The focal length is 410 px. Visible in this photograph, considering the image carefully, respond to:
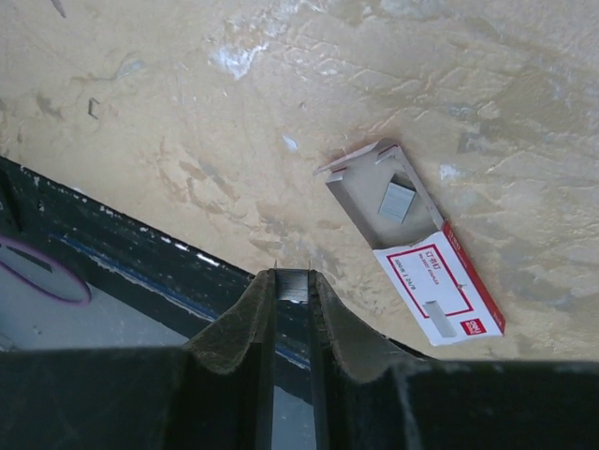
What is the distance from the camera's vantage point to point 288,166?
213 mm

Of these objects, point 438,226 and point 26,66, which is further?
point 26,66

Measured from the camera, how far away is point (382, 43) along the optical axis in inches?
6.26

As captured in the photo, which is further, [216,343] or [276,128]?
[276,128]

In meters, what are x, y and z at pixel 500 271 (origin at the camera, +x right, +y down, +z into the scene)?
(0.096, 0.022, 0.193)

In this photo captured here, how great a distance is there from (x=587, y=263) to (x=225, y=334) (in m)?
0.163

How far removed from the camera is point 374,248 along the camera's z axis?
207 mm

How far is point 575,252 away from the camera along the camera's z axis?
0.173m

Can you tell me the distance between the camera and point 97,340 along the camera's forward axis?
1.542 ft

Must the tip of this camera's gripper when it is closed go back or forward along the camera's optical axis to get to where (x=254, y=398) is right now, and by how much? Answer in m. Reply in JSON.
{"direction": "back", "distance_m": 0.082}

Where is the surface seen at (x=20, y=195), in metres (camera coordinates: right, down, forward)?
(-0.248, -0.026, 0.356)

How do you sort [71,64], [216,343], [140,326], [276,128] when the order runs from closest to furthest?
1. [216,343]
2. [276,128]
3. [71,64]
4. [140,326]

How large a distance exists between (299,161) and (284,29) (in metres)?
0.062

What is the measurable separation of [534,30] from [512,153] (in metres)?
0.045

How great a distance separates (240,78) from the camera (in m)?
0.195

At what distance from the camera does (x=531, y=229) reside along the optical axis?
0.175m

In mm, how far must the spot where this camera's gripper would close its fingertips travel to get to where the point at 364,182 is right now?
76

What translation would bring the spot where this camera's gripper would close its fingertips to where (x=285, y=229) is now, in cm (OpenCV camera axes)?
(-0.5, -2.6, 9.3)

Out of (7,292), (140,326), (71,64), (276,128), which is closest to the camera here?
(276,128)

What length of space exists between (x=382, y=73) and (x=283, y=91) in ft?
0.156

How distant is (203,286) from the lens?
31.1cm

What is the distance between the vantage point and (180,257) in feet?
0.990

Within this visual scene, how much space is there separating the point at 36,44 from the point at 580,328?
337 millimetres

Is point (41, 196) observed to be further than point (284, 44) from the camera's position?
Yes

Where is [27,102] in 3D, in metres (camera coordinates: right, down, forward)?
(-0.190, -0.085, 0.280)

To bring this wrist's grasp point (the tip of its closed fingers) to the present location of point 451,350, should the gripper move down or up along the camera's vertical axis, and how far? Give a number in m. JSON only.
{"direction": "down", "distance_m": 0.045}

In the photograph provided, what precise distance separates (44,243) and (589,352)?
1.397 feet
